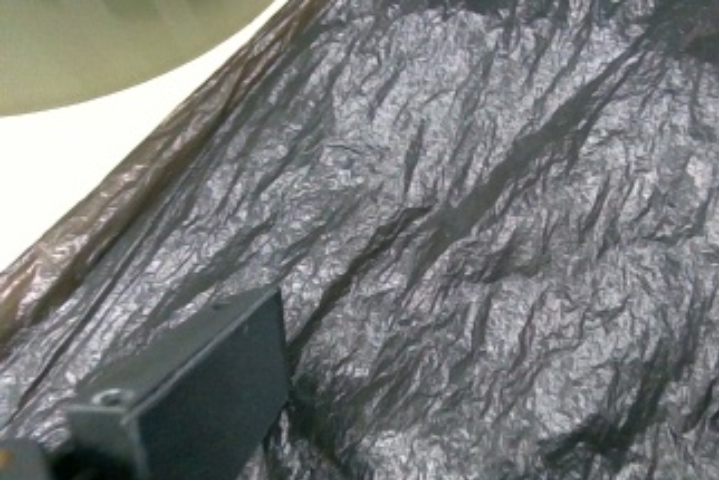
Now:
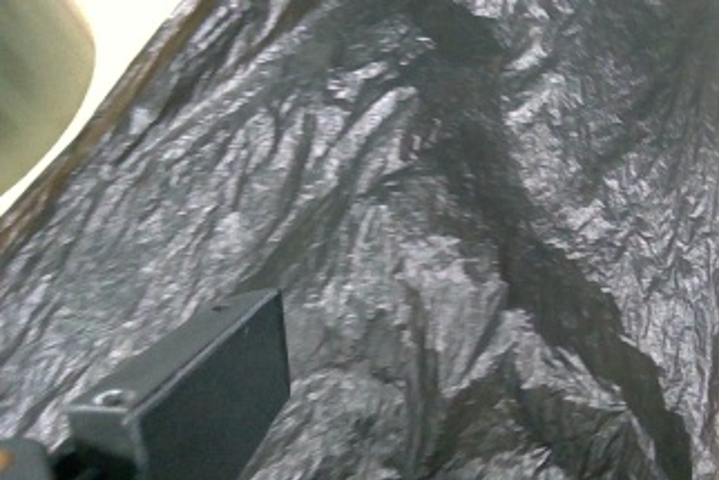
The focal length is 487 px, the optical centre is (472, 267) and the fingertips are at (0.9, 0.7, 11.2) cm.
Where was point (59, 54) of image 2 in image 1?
out of view
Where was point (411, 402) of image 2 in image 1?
out of view
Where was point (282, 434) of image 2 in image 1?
[603, 306]
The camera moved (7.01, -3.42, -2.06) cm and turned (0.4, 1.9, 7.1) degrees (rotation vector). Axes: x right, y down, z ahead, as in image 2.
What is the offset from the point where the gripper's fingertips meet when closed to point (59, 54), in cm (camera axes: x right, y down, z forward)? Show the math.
Match in image 1: out of view, so can't triangulate
Depth ≈ 17.7 cm
Right of the camera ≈ -15.2 cm
Down from the camera ≈ -7.8 cm
From the fingertips = (right, down, depth) − fingertips = (-15.2, -7.8, 17.7) − (0.9, 0.7, 11.2) = (-16.1, -8.5, 6.5) cm
Is that point where the fingertips would close? no
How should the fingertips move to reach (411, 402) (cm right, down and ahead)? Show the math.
Match in image 1: out of view, so can't triangulate
Depth ≈ 12.5 cm
Right of the camera = (x − centre x) × depth ÷ focal length = (411 − 472) × 12.5 ÷ 487 = -1.6 cm
Down from the camera = (y − centre y) × depth ÷ focal length = (402 − 267) × 12.5 ÷ 487 = 3.5 cm
From the fingertips = (right, down, depth) − fingertips = (-1.6, 3.5, 12.5) − (0.9, 0.7, 11.2) = (-2.5, 2.8, 1.3) cm
Is that point where the fingertips would close? no
